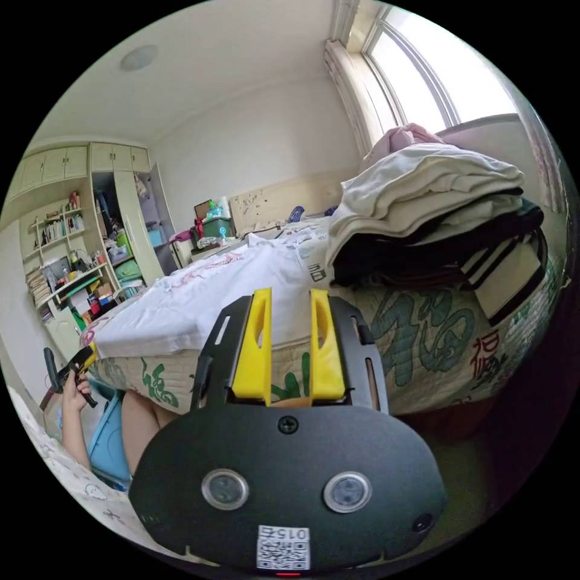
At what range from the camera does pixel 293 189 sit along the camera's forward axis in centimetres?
327.9

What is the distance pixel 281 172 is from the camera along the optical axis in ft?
10.417

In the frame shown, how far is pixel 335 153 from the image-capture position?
2845 millimetres

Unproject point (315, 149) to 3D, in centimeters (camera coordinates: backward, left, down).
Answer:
(-286.3, -51.9, -310.3)

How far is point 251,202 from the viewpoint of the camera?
11.249ft

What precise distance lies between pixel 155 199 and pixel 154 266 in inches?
75.65

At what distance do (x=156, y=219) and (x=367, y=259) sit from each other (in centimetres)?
537.1

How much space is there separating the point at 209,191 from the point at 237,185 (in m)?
0.692

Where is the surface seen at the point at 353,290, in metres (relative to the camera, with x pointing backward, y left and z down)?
(-0.282, -0.107, -0.007)

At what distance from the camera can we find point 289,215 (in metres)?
3.421

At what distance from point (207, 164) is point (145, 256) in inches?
102.51

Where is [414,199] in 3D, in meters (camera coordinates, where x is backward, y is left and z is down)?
(-0.164, -0.157, -0.121)

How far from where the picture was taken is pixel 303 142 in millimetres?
2809

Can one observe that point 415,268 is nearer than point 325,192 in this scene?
Yes

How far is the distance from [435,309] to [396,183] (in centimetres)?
20.2

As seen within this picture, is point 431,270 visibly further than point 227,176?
No

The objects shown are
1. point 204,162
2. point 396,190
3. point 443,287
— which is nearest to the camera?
point 396,190

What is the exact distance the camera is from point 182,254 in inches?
128.75

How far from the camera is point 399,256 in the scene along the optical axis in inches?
8.50

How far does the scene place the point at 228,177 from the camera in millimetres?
3243

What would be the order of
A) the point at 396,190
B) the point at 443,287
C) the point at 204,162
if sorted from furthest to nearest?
1. the point at 204,162
2. the point at 443,287
3. the point at 396,190

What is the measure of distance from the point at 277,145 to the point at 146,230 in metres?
3.622

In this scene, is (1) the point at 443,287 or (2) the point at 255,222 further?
(2) the point at 255,222
